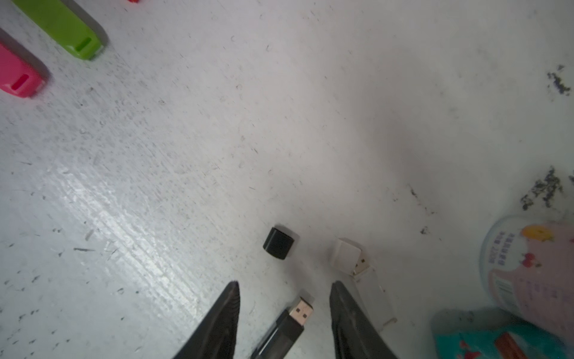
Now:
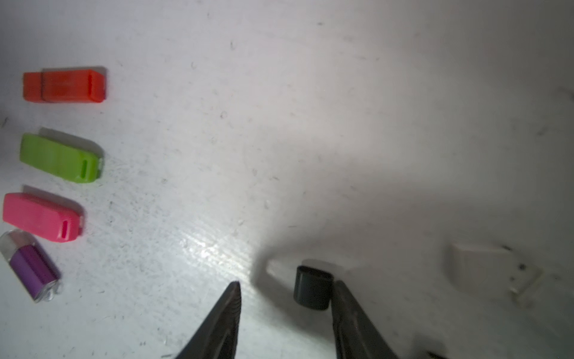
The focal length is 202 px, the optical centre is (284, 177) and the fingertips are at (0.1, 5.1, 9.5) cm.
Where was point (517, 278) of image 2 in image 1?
[358, 266]
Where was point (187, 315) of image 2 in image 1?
[126, 219]
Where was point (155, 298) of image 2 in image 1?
[97, 193]
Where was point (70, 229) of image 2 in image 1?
[26, 86]
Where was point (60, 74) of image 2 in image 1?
out of view
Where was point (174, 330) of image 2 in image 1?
[104, 229]
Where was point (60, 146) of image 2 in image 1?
[65, 7]
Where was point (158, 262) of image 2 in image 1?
[119, 164]
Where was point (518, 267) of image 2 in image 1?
[361, 260]
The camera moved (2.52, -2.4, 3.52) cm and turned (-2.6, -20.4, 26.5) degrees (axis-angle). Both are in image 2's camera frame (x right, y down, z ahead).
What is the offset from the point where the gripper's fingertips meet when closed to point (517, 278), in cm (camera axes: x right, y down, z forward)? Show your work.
Same point in image 1: (358, 266)
Lens distortion: small
Corrected for the turn = (358, 266) rotated by (2.6, 20.4, -26.5) degrees = (494, 206)
Disparity in y = 206 − 278 = -72 px
Pixels from centre = 206 − 177 = 29 px
Depth = (focal length × move down − pixels from centre × move ahead) / disparity = (202 × (-2.4) − 29 × 3.52) / (-72) = (-484.8 − 102.08) / (-72) = -586.88 / (-72) = 8.2 cm
Right of the camera ≈ 9.5 cm
Down from the camera ≈ 3.8 cm
From the fingertips = (right, down, depth) − fingertips = (9.5, 3.8, 8.2) − (0.1, 5.1, 9.5) = (9.4, -1.3, -1.3) cm
Between the fingers? no
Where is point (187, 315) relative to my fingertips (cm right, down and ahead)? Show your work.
Same point in image 1: (126, 219)
Lens distortion: small, but non-square pixels can throw off triangulation
Depth ≈ 11.5 cm
Right of the camera ≈ -5.6 cm
Down from the camera ≈ 7.3 cm
From the fingertips = (right, down, depth) − fingertips = (-5.6, 7.3, 11.5) − (0.1, 5.1, 9.5) = (-5.7, 2.2, 2.0) cm
Between the fingers? no
